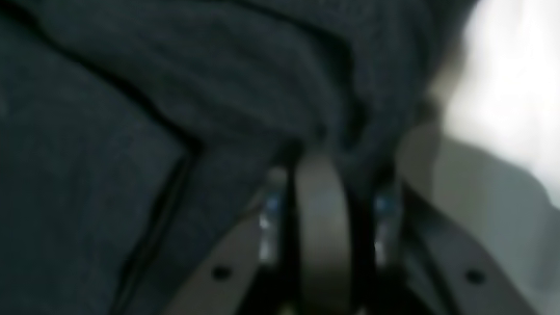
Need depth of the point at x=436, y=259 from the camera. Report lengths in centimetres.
8.4 centimetres
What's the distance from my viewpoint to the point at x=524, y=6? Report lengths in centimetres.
13.5 centimetres
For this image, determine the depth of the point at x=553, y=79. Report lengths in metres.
0.134 metres
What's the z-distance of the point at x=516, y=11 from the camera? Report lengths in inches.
5.4 inches
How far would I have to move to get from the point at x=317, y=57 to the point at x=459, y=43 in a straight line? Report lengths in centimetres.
3.4 centimetres
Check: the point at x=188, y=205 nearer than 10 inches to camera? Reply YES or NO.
YES
